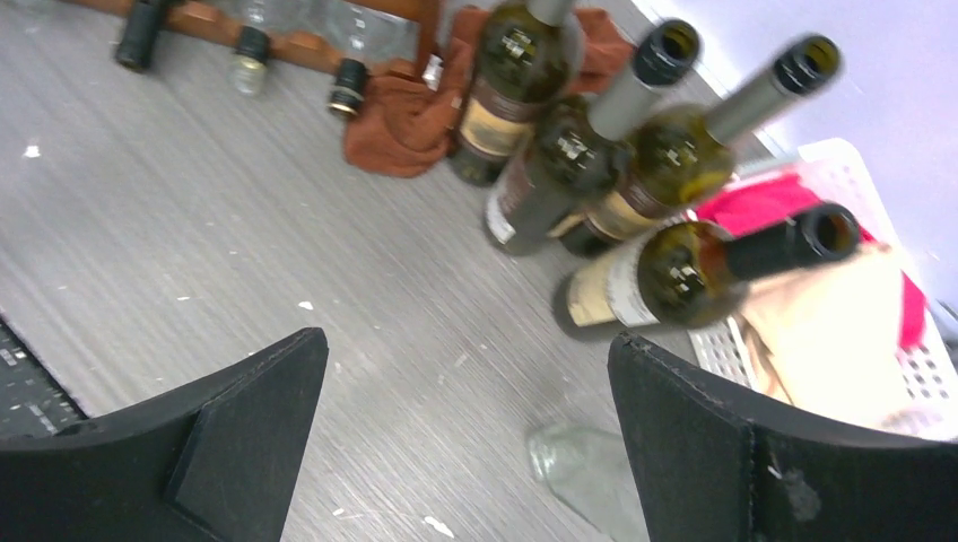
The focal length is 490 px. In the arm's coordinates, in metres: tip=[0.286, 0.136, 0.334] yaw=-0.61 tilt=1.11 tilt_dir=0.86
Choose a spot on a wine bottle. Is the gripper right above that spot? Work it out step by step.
Wine bottle: pixel (673, 277)
Where the gripper would land: (401, 371)
Offset right in the picture: about 0.153 m
Offset up in the picture: about 0.051 m
Picture right, in the arm's axes = (cos(yaw), sin(yaw)) = (cos(-0.61), sin(-0.61)) = (0.820, -0.573)
Picture up, in the arm's axes = (-sin(yaw), cos(yaw)) = (0.573, 0.820)
Move = offset right * picture right + offset up * picture up = 0.153 * (0.820, -0.573) + 0.051 * (0.573, 0.820) = (0.155, -0.046) m
Goal = tip + move = (0.286, 0.136) + (0.155, -0.046) = (0.441, 0.090) m
Length of the move = sqrt(0.155^2 + (-0.046)^2) = 0.162 m
Lined up (within 0.02 m)? 0.162 >= 0.02, so no
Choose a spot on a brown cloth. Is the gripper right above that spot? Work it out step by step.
Brown cloth: pixel (397, 134)
Where the gripper would land: (401, 371)
Offset right in the picture: about -0.013 m
Offset up in the picture: about 0.221 m
Picture right, in the arm's axes = (cos(yaw), sin(yaw)) = (cos(-0.61), sin(-0.61)) = (0.820, -0.573)
Picture up, in the arm's axes = (-sin(yaw), cos(yaw)) = (0.573, 0.820)
Move = offset right * picture right + offset up * picture up = -0.013 * (0.820, -0.573) + 0.221 * (0.573, 0.820) = (0.116, 0.189) m
Goal = tip + move = (0.286, 0.136) + (0.116, 0.189) = (0.402, 0.325) m
Length of the move = sqrt(0.116^2 + 0.189^2) = 0.222 m
Lined up (within 0.02 m)? 0.222 >= 0.02, so no
